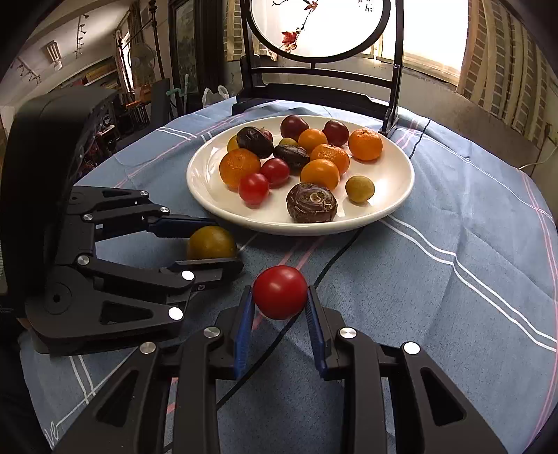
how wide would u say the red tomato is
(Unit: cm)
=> Approximately 3.0 centimetres.
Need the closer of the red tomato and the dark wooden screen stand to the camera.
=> Going with the red tomato.
